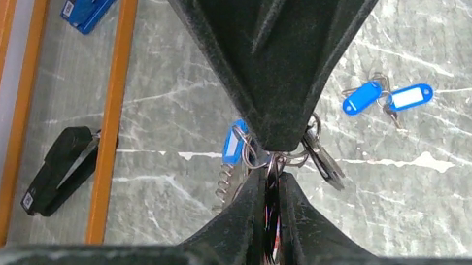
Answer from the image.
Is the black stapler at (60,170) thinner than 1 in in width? No
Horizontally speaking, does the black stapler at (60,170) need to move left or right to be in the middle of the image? Right
